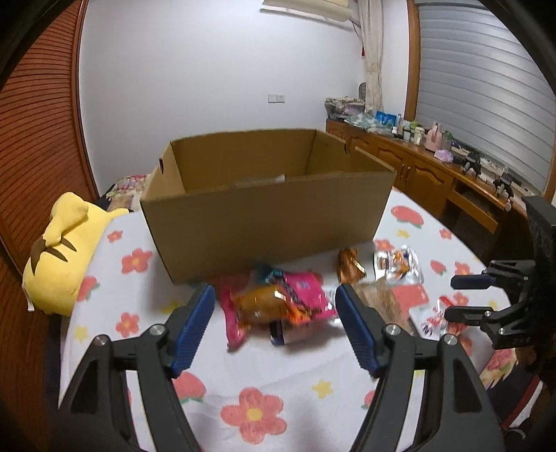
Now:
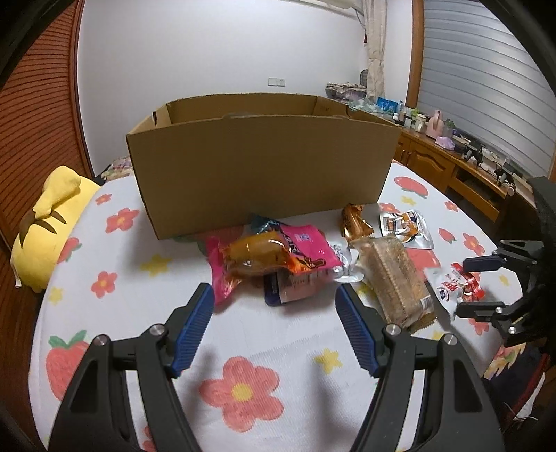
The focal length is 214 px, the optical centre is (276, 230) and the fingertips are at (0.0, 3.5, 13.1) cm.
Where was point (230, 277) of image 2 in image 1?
[242, 324]
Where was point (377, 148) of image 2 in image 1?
[373, 195]
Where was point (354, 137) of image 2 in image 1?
[351, 190]
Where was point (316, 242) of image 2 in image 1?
[314, 290]
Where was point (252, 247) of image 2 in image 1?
[260, 300]
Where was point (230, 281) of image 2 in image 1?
[241, 327]
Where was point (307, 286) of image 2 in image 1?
[306, 329]
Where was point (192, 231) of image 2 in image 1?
[204, 276]
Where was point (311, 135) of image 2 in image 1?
[310, 195]
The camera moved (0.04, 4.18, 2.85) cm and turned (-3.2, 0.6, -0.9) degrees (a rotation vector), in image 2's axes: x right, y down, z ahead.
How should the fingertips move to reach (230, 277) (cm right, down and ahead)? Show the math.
Same point in image 1: (242, 324)
Lens distortion: too large to triangulate
Depth by eye ≈ 16.7 cm
Right of the camera ≈ -3.7 cm
Down from the camera ≈ 3.8 cm
From the fingertips = (right, down, depth) - fingertips = (-3.7, 3.8, 16.7) - (0.0, 3.5, 13.1) = (-3.7, 0.3, 3.6) cm
If I closed now, would that point be between the fingertips? no
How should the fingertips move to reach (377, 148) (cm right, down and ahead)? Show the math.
Same point in image 1: (373, 195)
Lens distortion: too large to triangulate
Depth by eye ≈ 22.3 cm
Right of the camera ≈ 12.2 cm
Down from the camera ≈ -9.9 cm
From the fingertips = (right, down, depth) - fingertips = (12.2, -9.9, 22.3) - (0.0, 3.5, 13.1) = (12.2, -13.4, 9.2) cm
If I closed now, would that point be between the fingertips? no
